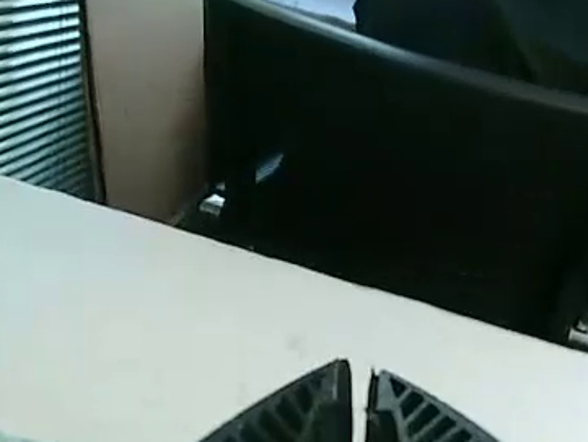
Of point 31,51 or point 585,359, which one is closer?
point 585,359

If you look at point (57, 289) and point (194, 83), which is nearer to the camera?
point (57, 289)

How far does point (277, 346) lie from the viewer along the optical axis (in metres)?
0.507

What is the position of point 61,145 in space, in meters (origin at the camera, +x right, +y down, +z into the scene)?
(-0.371, -0.119, 1.262)

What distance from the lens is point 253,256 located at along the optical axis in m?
0.606

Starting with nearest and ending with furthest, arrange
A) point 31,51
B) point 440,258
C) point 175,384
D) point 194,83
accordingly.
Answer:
point 175,384, point 440,258, point 31,51, point 194,83

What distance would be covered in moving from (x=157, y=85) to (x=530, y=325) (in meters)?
0.800

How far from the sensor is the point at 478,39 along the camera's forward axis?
0.765m

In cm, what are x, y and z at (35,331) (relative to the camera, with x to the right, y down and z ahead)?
(-16.2, 7.1, 48.8)

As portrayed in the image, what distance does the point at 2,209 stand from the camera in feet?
1.998

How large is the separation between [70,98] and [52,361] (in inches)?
33.11

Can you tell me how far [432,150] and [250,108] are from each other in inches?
7.79

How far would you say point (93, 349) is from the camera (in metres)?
0.479

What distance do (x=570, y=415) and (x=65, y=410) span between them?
32.5 cm

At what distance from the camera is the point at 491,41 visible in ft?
2.477

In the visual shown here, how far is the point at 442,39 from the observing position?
0.785 m

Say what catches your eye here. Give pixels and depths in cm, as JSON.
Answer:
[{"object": "black office chair", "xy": [394, 185], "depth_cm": 81.6}]

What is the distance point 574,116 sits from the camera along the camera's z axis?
26.06 inches
